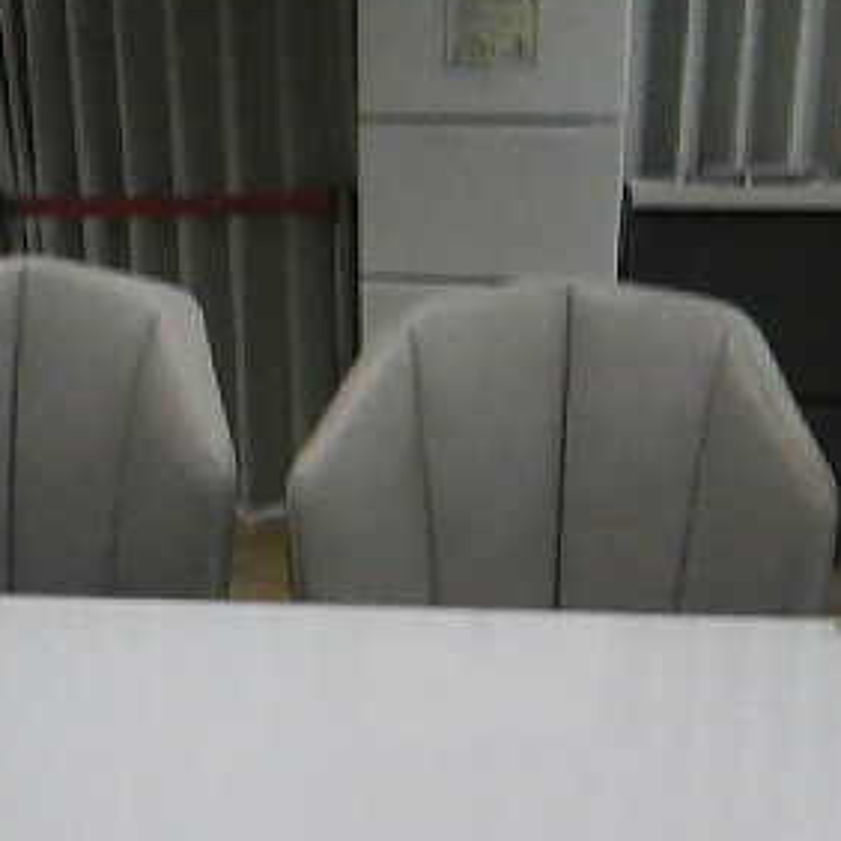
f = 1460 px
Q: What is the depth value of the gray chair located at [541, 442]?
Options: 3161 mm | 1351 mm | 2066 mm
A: 1351 mm
